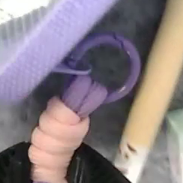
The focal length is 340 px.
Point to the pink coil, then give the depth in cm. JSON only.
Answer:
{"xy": [52, 137], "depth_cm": 10.9}

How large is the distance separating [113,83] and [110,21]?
0.075 feet

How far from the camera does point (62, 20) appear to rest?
94 mm

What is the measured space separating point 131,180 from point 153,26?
5.8 centimetres

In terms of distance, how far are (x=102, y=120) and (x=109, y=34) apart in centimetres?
3.5

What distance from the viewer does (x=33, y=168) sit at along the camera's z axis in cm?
11.5

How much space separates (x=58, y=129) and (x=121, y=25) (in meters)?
0.04

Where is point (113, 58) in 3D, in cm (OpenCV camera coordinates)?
(0.8, -1.2, 12.1)

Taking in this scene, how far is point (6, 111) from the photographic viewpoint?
12.9cm

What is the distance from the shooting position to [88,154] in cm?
11.8

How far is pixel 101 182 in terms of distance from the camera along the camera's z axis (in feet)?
0.34

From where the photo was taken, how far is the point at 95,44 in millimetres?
115

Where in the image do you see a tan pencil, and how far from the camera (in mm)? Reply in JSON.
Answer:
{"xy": [172, 46], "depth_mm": 112}

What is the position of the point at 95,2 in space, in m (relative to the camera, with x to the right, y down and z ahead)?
(0.001, -0.024, 0.092)

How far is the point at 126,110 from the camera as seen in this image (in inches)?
5.14

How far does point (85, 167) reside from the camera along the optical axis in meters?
0.11
